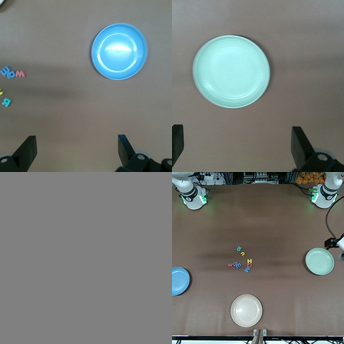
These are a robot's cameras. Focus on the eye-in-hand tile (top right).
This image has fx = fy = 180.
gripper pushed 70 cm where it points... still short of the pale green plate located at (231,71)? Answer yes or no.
no

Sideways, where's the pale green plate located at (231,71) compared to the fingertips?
The left-right offset of the pale green plate located at (231,71) with respect to the end effector is 0.04 m to the left.

